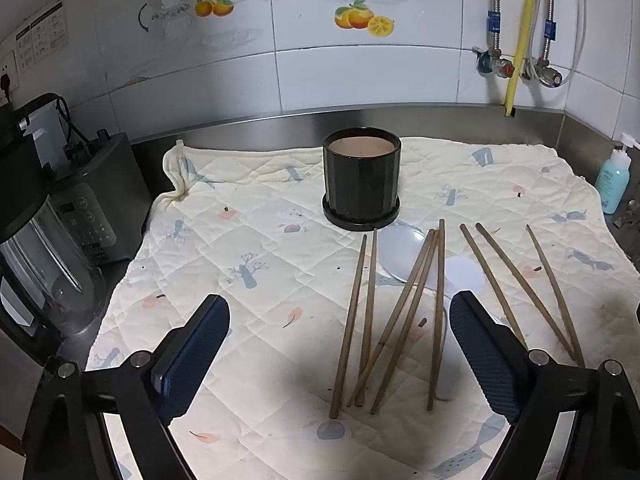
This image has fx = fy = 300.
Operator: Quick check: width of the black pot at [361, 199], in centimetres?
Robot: 9.4 cm
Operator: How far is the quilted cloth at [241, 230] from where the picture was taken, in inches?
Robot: 16.4 in
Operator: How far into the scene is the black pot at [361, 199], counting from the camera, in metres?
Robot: 0.384 m
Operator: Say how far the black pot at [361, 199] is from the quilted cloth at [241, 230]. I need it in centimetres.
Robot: 17.7 cm
